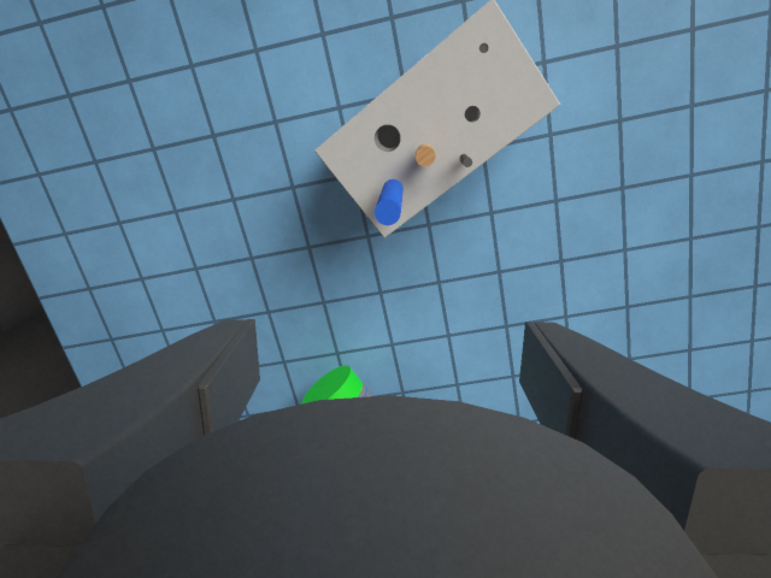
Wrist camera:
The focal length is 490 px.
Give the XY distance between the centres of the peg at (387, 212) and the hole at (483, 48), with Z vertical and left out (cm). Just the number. 8.2
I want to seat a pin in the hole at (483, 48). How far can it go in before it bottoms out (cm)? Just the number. 0.4
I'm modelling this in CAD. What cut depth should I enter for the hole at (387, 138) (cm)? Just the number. 2.6
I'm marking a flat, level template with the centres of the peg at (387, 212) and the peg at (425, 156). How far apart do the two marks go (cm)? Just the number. 2.5
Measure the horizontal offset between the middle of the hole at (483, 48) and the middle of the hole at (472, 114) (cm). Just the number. 3.1
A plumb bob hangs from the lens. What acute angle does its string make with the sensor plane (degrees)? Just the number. 69
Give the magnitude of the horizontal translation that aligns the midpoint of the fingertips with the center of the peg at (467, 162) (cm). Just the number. 4.2
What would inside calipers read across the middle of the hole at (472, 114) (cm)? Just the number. 0.8
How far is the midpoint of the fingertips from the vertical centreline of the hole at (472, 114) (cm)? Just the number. 6.1
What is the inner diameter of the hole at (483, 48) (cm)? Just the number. 0.5
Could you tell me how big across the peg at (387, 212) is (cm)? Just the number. 1.1
